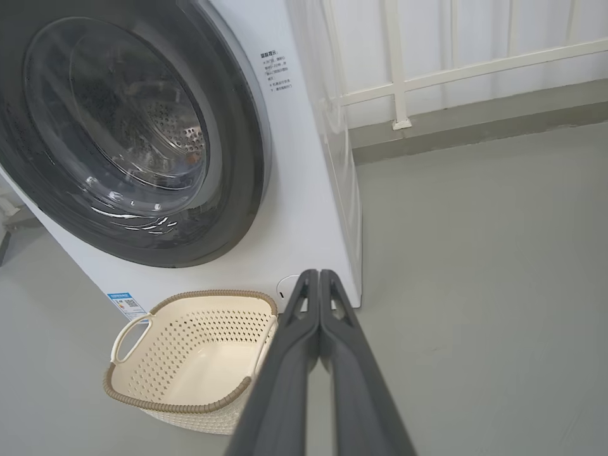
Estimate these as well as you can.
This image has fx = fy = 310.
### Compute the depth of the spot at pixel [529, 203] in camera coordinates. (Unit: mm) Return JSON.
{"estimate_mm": 755}

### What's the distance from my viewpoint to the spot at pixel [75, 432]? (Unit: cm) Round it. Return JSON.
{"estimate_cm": 57}

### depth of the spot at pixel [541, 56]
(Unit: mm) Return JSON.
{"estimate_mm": 1001}

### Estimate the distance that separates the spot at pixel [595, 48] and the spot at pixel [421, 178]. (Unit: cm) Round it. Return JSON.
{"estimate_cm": 73}

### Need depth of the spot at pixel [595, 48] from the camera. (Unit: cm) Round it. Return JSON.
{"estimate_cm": 96}

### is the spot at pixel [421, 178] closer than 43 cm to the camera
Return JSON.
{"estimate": false}

